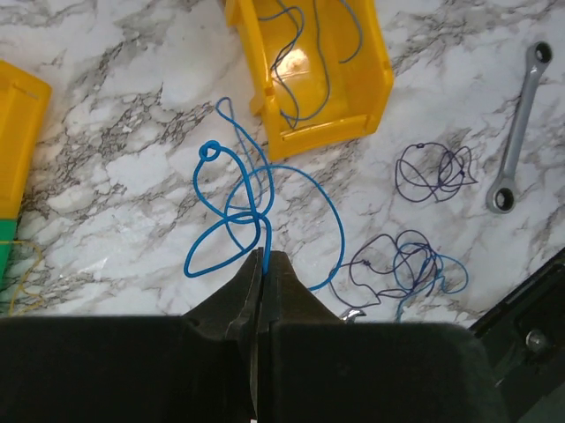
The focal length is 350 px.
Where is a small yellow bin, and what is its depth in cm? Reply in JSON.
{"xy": [351, 118], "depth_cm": 34.3}
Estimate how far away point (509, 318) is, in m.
0.438
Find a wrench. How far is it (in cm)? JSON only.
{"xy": [500, 196], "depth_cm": 43.6}
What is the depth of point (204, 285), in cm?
35.1
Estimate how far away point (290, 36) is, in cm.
36.3
